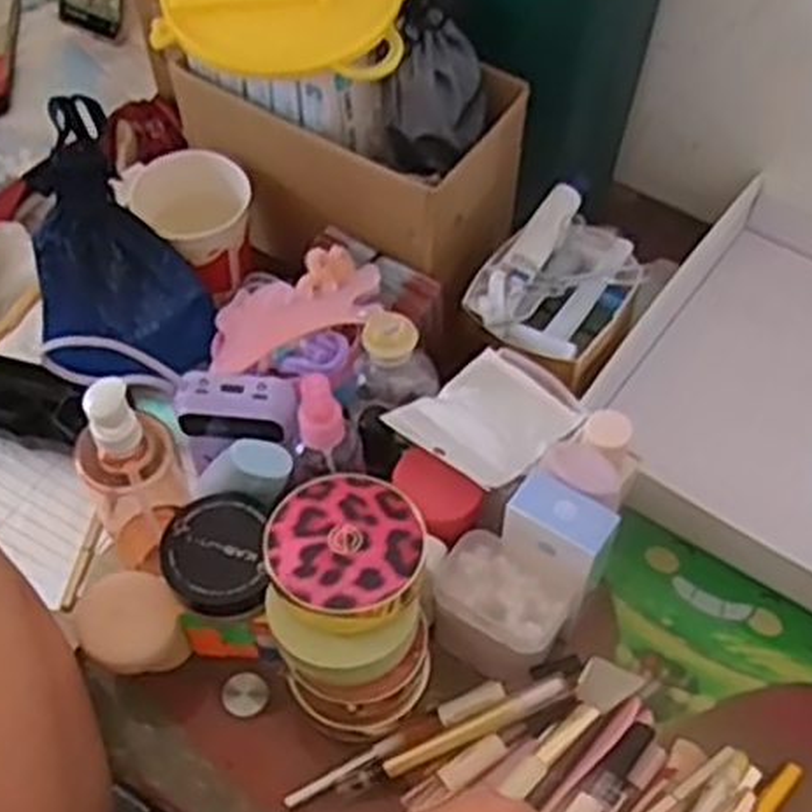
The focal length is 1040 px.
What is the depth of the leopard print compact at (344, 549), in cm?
49.6
